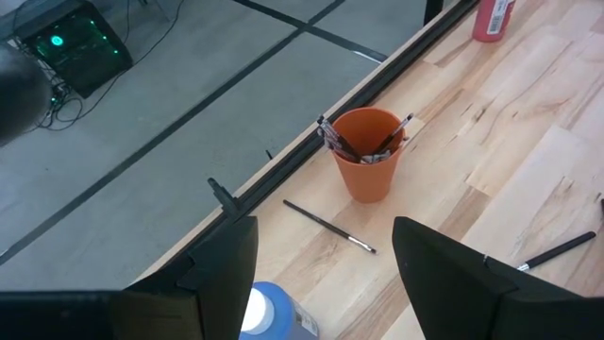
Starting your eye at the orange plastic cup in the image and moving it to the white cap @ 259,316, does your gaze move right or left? left
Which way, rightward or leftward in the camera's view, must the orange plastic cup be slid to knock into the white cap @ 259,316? leftward
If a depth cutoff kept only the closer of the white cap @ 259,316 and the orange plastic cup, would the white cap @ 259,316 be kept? yes
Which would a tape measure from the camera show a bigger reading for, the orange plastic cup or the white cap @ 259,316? the orange plastic cup
